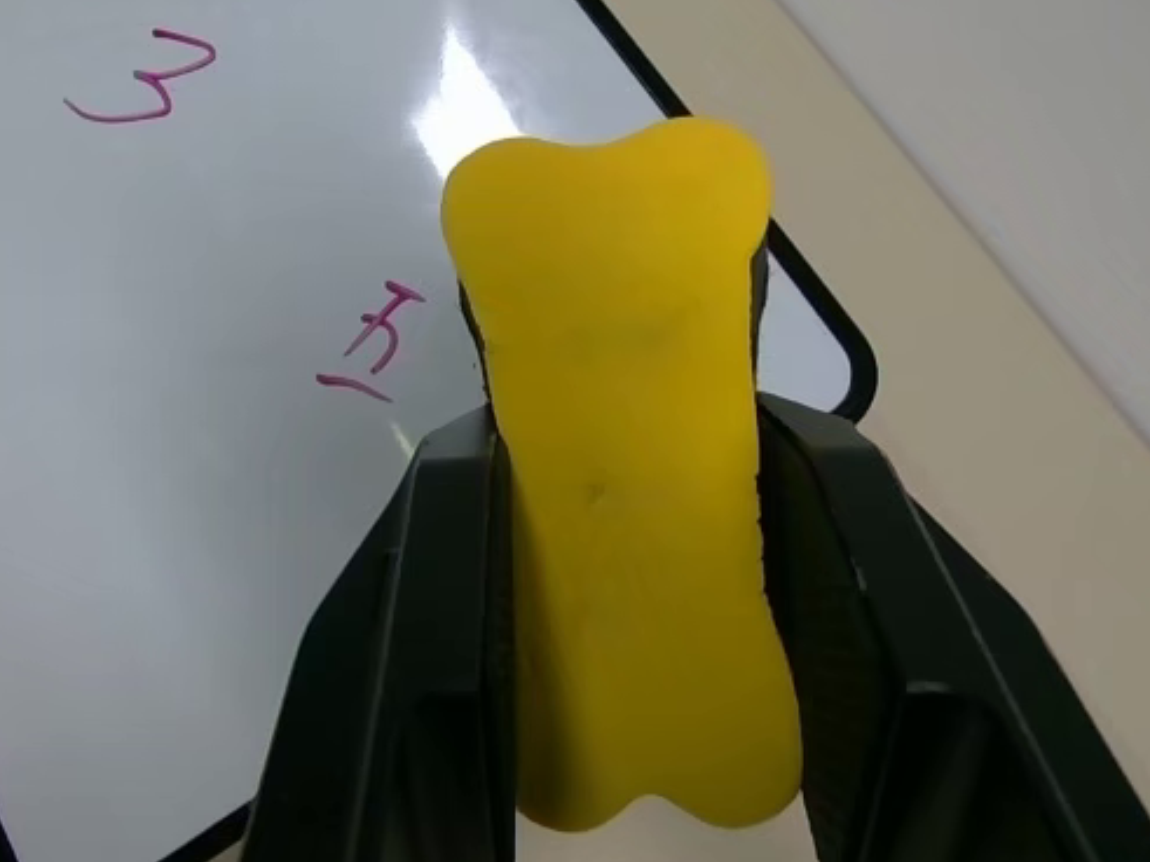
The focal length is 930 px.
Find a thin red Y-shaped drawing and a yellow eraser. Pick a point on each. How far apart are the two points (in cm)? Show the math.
Thin red Y-shaped drawing: pixel (167, 36), depth: about 21.7 cm
Yellow eraser: pixel (605, 258), depth: about 8.7 cm
Gap in the image plane: about 11.5 cm
Depth gap = 21.7 - 8.7 = 13.0 cm
Straight-line distance = sqrt(gap in the image plane^2 + depth gap^2) = sqrt(11.5^2 + 13.0^2) = 17.4 cm
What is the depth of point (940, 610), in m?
0.064
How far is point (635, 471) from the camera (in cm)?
8.1
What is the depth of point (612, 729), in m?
0.079
